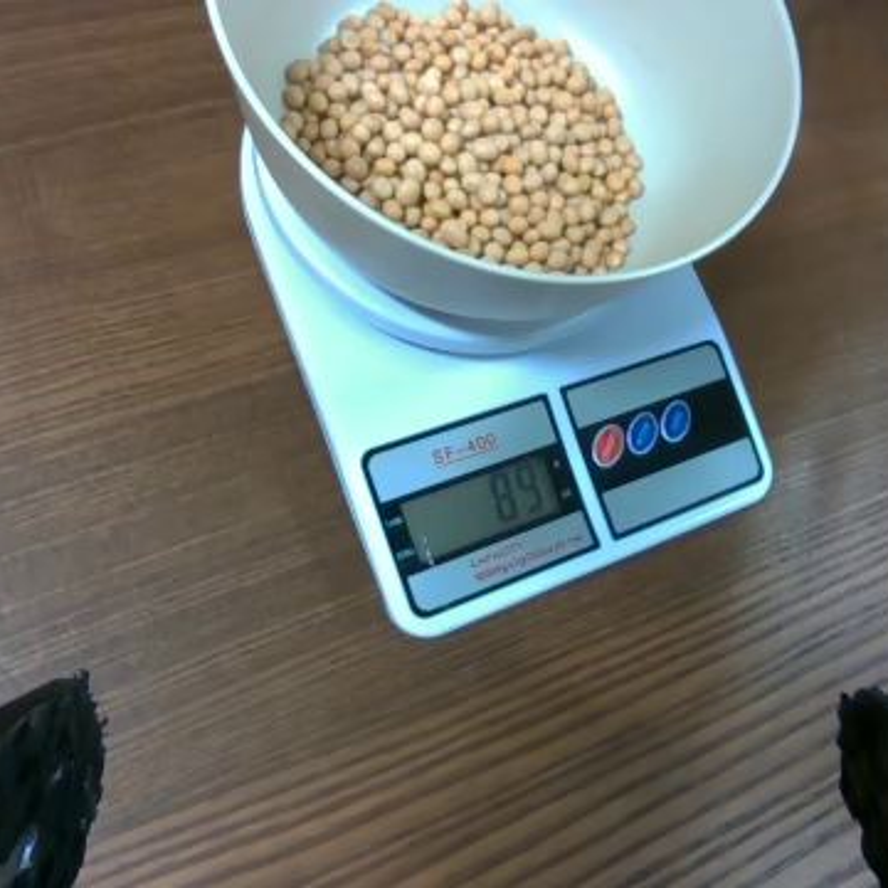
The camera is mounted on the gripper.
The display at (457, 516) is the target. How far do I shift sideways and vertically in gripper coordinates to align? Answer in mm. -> The gripper should go 10 mm left and 60 mm down.
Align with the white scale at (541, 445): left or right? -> Hmm, right.
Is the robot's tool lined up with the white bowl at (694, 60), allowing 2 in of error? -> No
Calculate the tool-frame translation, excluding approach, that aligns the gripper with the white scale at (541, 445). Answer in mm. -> Move 17 mm right and 45 mm down.
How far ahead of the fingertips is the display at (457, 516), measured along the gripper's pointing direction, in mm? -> Approx. 148 mm.
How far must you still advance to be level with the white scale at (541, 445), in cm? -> 16.9 cm from the fingertips.
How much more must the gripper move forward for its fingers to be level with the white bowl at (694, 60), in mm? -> 221 mm more.
